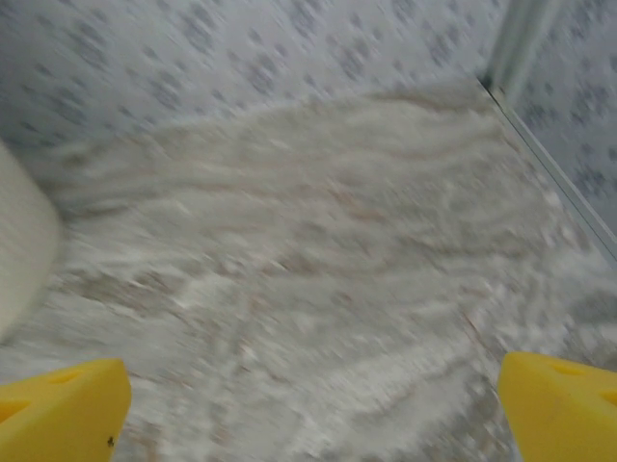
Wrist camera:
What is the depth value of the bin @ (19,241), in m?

about 0.304 m

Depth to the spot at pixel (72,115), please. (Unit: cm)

about 45.0 cm

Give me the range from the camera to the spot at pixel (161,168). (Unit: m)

about 0.419 m

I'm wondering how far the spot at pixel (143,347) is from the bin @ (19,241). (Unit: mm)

about 134 mm

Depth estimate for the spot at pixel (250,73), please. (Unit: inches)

about 17.8 in

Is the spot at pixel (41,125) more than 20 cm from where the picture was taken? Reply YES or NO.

YES

